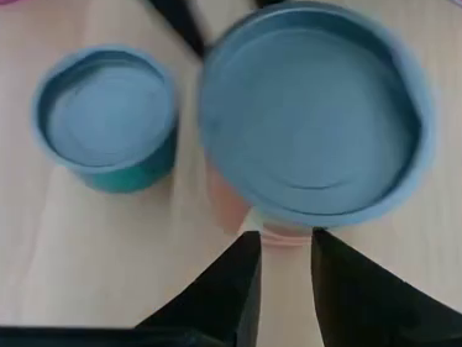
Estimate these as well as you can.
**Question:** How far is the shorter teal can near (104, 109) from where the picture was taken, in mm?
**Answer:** I'd estimate 186 mm.

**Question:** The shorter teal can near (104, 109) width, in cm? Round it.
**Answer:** About 6 cm.

